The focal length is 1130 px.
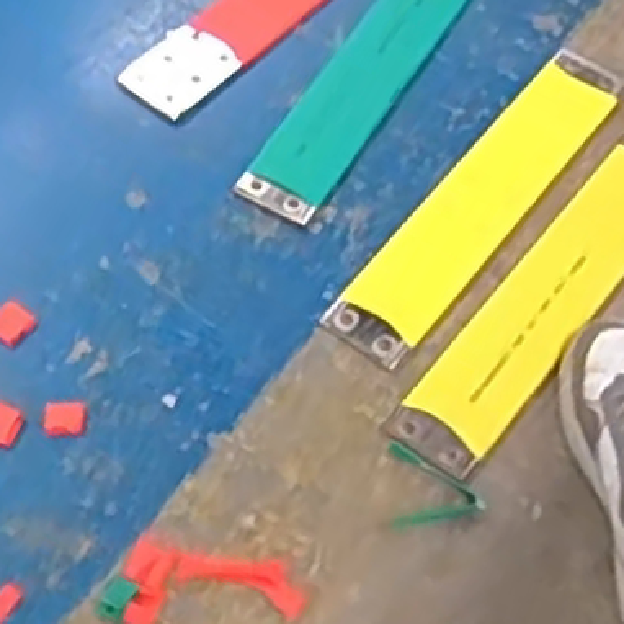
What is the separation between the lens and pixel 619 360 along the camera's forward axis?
0.893 metres

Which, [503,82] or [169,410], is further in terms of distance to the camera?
[503,82]

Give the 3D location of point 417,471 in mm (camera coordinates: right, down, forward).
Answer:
(83, 126, 900)

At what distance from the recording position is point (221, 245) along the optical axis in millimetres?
1011

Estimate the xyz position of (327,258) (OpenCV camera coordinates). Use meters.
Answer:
(0.013, -0.047, 1.007)

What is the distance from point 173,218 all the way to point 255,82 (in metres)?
0.177

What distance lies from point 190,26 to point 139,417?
421 millimetres

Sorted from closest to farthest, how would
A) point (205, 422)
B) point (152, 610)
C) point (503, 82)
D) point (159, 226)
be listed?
point (152, 610)
point (205, 422)
point (159, 226)
point (503, 82)

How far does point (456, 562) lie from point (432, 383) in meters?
0.149

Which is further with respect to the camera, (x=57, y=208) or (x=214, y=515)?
(x=57, y=208)

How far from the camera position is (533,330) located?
3.180 ft

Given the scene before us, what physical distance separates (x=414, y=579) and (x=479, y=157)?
0.397 m

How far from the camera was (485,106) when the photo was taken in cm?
110.2

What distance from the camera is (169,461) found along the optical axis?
903 millimetres

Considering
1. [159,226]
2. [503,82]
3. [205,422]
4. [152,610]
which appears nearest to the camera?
[152,610]

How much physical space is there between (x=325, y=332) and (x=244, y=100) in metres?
0.267

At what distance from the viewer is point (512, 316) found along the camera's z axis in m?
0.975

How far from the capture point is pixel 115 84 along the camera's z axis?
107.8 centimetres

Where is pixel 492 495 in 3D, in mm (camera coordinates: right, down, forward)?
(140, 143, 888)

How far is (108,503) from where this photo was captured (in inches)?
34.67

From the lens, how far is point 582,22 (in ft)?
3.822

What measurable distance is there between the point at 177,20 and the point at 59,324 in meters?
0.372
